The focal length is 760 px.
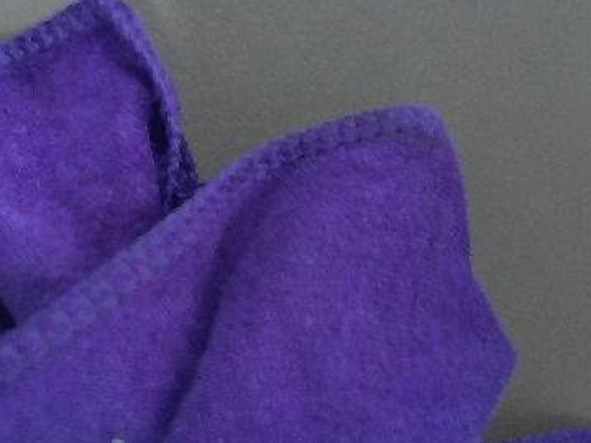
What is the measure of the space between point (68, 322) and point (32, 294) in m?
0.017

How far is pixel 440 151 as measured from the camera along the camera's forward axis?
0.500 ft

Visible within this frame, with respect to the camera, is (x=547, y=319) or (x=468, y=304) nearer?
(x=468, y=304)

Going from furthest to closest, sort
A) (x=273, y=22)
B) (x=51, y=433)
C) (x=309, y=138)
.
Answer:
(x=273, y=22), (x=309, y=138), (x=51, y=433)

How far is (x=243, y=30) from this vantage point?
0.166m

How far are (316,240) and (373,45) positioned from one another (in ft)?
0.184

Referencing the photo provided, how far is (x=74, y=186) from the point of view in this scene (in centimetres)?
14.5

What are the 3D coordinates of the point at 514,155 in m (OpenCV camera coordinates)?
(0.050, -0.015, 0.179)

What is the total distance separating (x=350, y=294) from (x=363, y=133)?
0.031 metres

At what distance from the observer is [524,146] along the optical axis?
180 mm

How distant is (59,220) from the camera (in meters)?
0.142

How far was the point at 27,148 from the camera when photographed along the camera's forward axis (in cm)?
14.3

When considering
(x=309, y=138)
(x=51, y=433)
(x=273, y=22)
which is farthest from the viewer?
(x=273, y=22)

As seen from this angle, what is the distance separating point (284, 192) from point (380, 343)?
0.032 metres

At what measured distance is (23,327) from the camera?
0.124 m

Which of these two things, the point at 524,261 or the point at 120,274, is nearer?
the point at 120,274

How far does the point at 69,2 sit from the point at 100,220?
0.051m

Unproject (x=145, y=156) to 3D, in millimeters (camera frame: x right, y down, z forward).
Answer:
(-31, -13, 152)

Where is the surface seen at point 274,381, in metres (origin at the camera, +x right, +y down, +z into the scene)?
(-0.004, 0.027, 0.130)

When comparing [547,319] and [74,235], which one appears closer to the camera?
[74,235]

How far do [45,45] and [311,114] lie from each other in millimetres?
60

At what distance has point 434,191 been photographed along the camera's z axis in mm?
150

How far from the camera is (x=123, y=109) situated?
0.152m
